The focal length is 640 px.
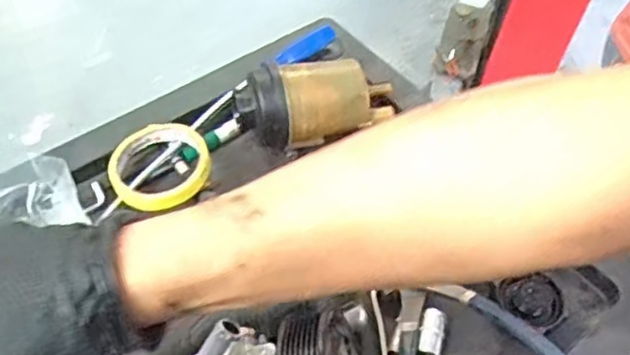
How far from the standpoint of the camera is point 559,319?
53.8 cm

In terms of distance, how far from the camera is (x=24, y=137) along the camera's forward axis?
184.5 cm

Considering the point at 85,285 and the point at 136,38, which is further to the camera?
the point at 136,38

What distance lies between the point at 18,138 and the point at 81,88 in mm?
253

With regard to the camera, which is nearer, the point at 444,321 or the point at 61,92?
the point at 444,321

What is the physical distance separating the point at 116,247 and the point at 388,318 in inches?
13.09

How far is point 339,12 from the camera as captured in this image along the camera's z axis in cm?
205.3

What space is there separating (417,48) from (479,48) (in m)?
0.471

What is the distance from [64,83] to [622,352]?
5.984 ft

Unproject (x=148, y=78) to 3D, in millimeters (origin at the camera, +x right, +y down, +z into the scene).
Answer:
(-523, -312, 2012)

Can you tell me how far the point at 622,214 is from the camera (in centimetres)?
25.5

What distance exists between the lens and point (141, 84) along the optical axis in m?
2.021

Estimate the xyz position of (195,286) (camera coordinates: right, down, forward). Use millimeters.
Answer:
(-48, 44, 255)

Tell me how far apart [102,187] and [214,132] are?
0.391 ft

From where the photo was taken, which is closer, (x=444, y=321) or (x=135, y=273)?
(x=135, y=273)

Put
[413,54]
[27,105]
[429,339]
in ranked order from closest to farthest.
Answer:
[429,339], [27,105], [413,54]

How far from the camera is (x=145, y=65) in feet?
6.586

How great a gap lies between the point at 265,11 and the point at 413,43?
20.03 inches

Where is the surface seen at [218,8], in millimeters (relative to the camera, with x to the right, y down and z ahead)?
(-308, -538, 2036)

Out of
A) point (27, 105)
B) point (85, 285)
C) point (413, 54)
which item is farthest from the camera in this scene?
point (413, 54)

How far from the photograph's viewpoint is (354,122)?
1.977 ft

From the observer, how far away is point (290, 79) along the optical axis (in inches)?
22.82

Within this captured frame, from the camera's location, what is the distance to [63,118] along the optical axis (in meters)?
1.973
